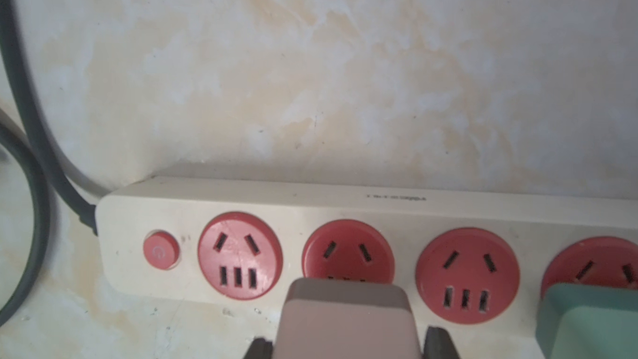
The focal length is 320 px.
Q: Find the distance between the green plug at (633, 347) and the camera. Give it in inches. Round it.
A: 3 inches
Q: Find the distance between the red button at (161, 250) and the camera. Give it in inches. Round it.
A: 5 inches
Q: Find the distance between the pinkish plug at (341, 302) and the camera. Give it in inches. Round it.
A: 3 inches
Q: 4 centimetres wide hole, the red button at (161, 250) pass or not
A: Yep
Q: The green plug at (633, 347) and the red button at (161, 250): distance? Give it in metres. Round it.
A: 0.17 metres
